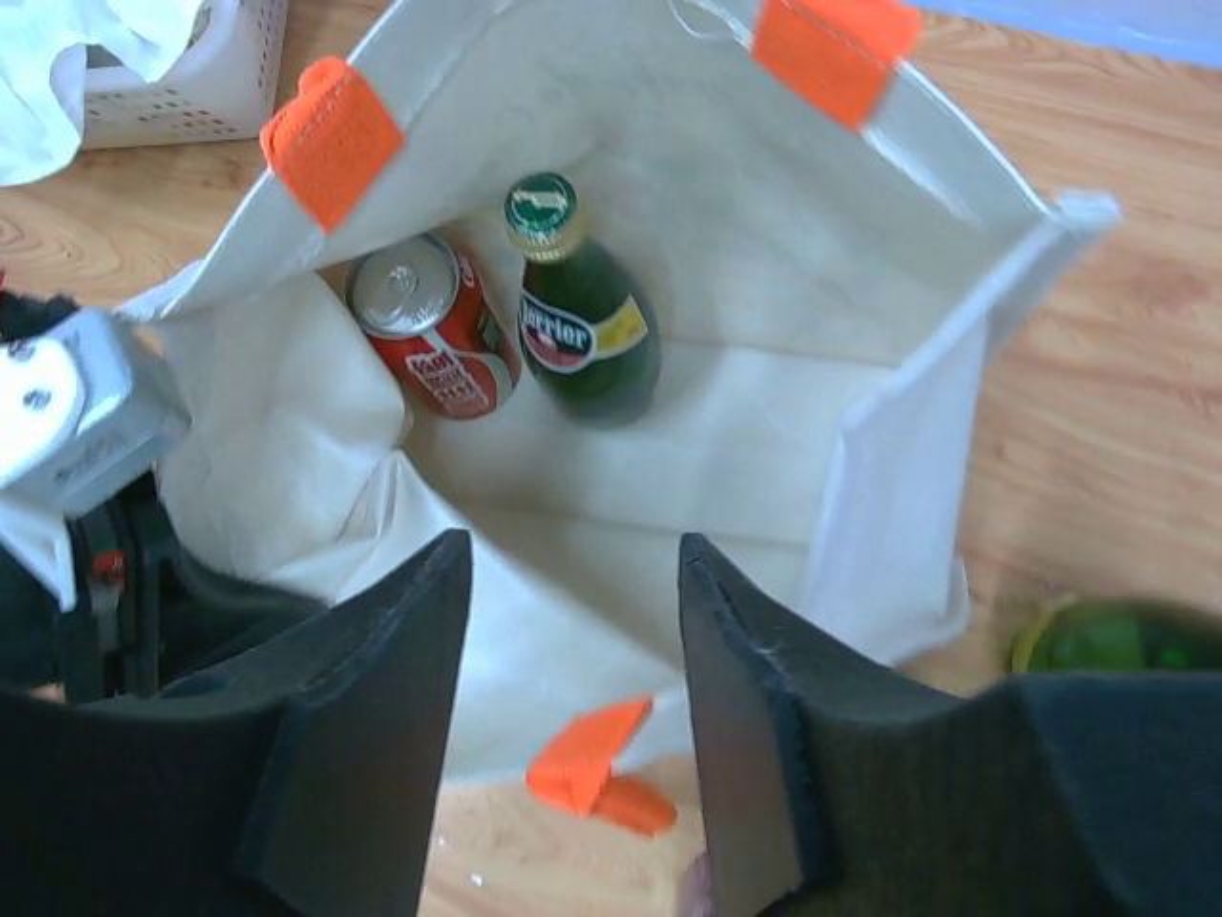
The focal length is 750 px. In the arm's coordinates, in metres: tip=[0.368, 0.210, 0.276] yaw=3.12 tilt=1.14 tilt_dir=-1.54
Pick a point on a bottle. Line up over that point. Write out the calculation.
Bottle: pixel (587, 325)
Spot straight below the gripper: (655, 619)
Gap right in the image ≈ -0.017 m
Gap up in the image ≈ 0.110 m
Image right, in the arm's axes = (cos(yaw), sin(yaw)) = (cos(3.12), sin(3.12)) = (-1.000, 0.022)
Image up, in the arm's axes = (-sin(yaw), cos(yaw)) = (-0.022, -1.000)
Move = gap right × image right + gap up × image up = -0.017 × (-1.000, 0.022) + 0.110 × (-0.022, -1.000) = (0.015, -0.110) m
New position = tip + move = (0.368, 0.210) + (0.015, -0.110) = (0.383, 0.100) m
Distance to move = √(0.015² + (-0.110)²) = 0.111 m
Lined up before the move (within 0.02 m)? 0.111 ≥ 0.02, so no
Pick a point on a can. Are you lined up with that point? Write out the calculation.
Can: pixel (417, 300)
Spot straight below the gripper: (655, 619)
Gap right in the image ≈ -0.095 m
Gap up in the image ≈ 0.132 m
Image right, in the arm's axes = (cos(yaw), sin(yaw)) = (cos(3.12), sin(3.12)) = (-1.000, 0.022)
Image up, in the arm's axes = (-sin(yaw), cos(yaw)) = (-0.022, -1.000)
Move = gap right × image right + gap up × image up = -0.095 × (-1.000, 0.022) + 0.132 × (-0.022, -1.000) = (0.092, -0.134) m
New position = tip + move = (0.368, 0.210) + (0.092, -0.134) = (0.460, 0.076) m
Distance to move = √(0.092² + (-0.134)²) = 0.163 m
Lined up (within 0.02 m)? 0.163 ≥ 0.02, so no
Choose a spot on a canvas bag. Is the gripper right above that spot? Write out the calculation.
Canvas bag: pixel (837, 266)
Spot straight below the gripper: (655, 619)
Gap right in the image ≈ 0.091 m
Gap up in the image ≈ 0.151 m
Image right, in the arm's axes = (cos(yaw), sin(yaw)) = (cos(3.12), sin(3.12)) = (-1.000, 0.022)
Image up, in the arm's axes = (-sin(yaw), cos(yaw)) = (-0.022, -1.000)
Move = gap right × image right + gap up × image up = 0.091 × (-1.000, 0.022) + 0.151 × (-0.022, -1.000) = (-0.094, -0.149) m
New position = tip + move = (0.368, 0.210) + (-0.094, -0.149) = (0.274, 0.061) m
Distance to move = √((-0.094)² + (-0.149)²) = 0.176 m
Lined up (within 0.02 m)? 0.176 ≥ 0.02, so no
